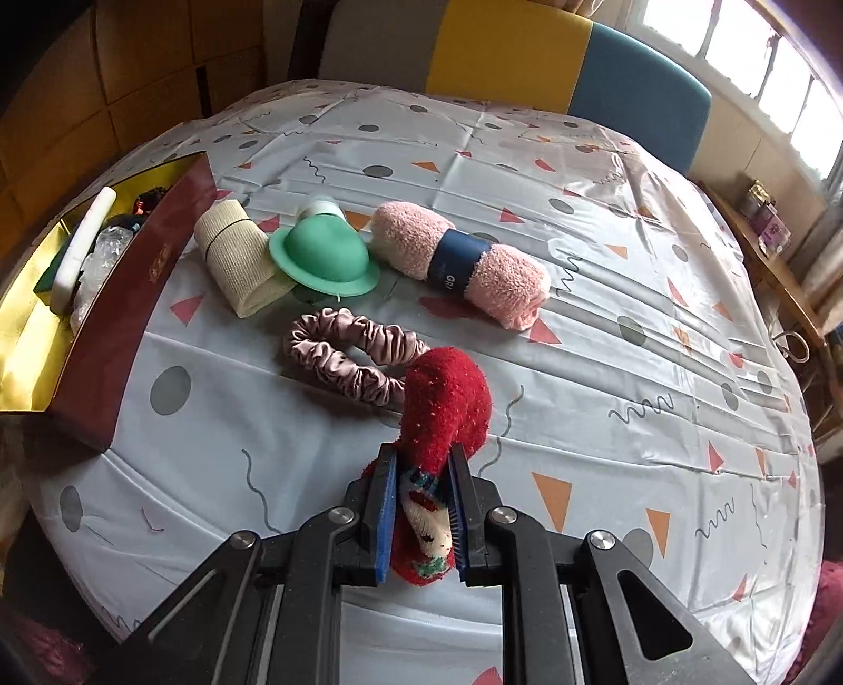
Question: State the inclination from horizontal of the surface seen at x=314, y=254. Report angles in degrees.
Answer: around 22 deg

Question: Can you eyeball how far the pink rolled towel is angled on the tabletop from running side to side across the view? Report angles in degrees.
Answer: around 27 deg

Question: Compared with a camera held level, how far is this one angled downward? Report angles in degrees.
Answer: around 55 deg

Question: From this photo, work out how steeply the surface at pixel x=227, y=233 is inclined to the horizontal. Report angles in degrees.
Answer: around 9 deg

